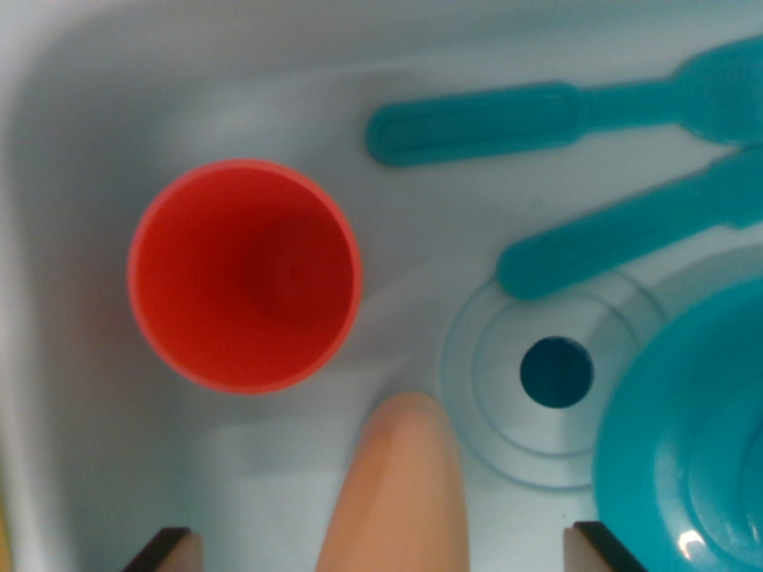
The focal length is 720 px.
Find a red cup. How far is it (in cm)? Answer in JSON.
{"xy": [244, 274], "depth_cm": 17.6}
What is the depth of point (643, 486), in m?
0.172
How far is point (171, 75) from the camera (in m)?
0.154
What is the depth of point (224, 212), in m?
0.151
